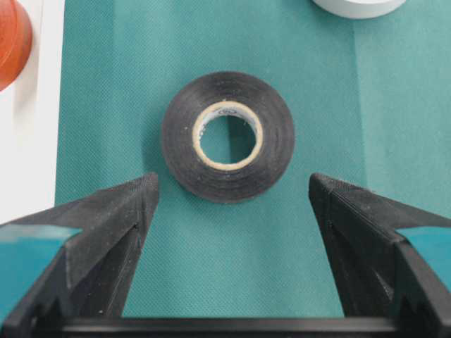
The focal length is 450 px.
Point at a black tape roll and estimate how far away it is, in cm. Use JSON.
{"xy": [215, 95], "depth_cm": 23.6}
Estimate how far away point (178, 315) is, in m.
0.24
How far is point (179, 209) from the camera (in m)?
0.24
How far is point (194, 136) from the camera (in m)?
0.23
